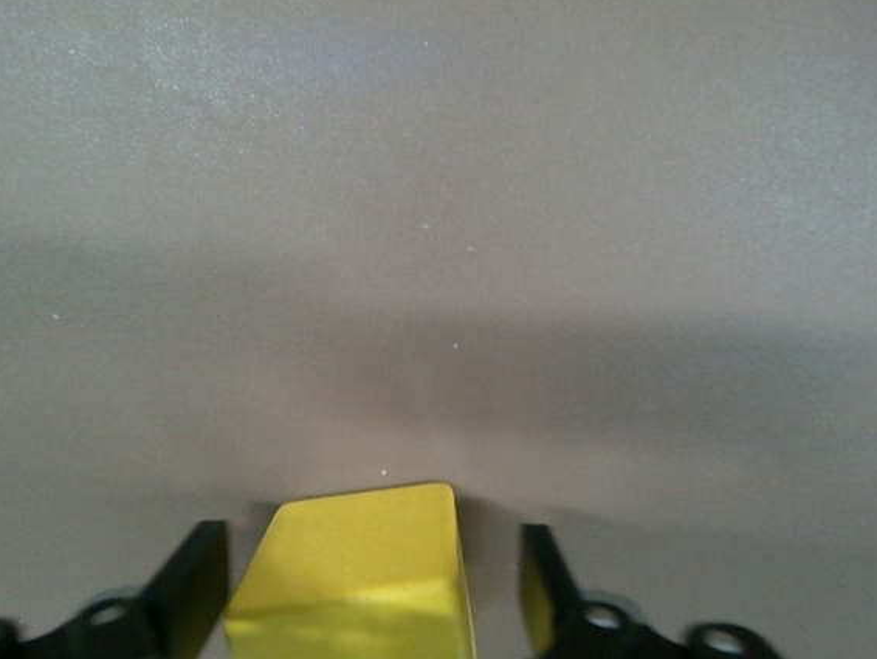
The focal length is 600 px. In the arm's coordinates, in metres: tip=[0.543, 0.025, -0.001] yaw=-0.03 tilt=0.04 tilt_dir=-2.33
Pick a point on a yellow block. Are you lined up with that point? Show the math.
Yellow block: at (347, 607)
Going straight down, the gripper lands at: (379, 547)
Error right in the image ≈ -0.002 m
Error up in the image ≈ 0.011 m, after correcting for the viewing angle (in raw pixels, the point is below the landing spot)
Image right, in the arm's axes = (cos(yaw), sin(yaw)) = (cos(-0.03), sin(-0.03)) = (1.000, -0.030)
Image up, in the arm's axes = (-sin(yaw), cos(yaw)) = (0.030, 1.000)
Move = error right · image right + error up · image up = -0.002 · (1.000, -0.030) + 0.011 · (0.030, 1.000) = (-0.002, 0.011) m
Target = tip + move = (0.543, 0.025) + (-0.002, 0.011) = (0.541, 0.036) m
Distance to move = √((-0.002)² + 0.011²) = 0.011 m
Lined up (within 0.02 m)? 0.011 < 0.02, so yes
